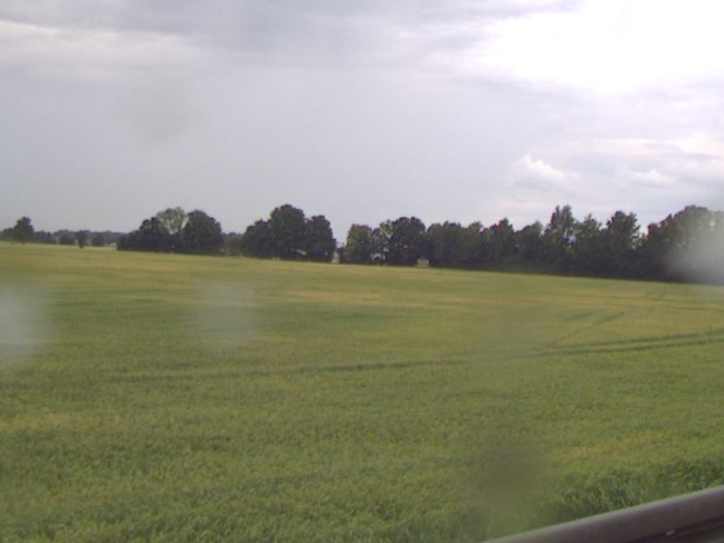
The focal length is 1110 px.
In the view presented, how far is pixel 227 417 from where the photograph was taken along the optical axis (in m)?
17.6

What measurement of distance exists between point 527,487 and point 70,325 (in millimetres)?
27816

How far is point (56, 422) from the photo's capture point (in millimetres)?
15757

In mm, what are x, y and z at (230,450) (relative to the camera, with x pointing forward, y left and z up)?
(14870, 1777, -2334)

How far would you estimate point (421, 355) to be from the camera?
31.7 m

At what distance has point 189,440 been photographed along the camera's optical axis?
49.5ft

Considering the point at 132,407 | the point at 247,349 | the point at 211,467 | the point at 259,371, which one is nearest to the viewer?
the point at 211,467

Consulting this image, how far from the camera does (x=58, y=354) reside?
88.6 feet

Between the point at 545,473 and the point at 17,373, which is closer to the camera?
the point at 545,473

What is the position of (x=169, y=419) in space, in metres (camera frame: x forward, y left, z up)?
(16.91, 2.97, -2.20)

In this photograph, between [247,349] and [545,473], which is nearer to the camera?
[545,473]

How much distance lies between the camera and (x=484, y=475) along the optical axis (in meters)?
13.0

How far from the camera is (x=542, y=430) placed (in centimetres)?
1829

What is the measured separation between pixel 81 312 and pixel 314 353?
15.6 m

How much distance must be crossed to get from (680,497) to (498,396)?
1058 cm

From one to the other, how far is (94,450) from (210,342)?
62.8 feet

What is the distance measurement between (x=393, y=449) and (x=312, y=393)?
6275 millimetres

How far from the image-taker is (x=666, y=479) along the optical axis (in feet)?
46.3

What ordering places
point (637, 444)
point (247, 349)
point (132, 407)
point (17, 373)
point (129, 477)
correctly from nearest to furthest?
point (129, 477) < point (637, 444) < point (132, 407) < point (17, 373) < point (247, 349)

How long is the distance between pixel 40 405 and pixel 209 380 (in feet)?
17.0

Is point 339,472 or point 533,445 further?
point 533,445

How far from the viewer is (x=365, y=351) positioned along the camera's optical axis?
32.7 meters

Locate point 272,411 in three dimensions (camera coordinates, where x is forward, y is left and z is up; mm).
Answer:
(18932, 1561, -2320)
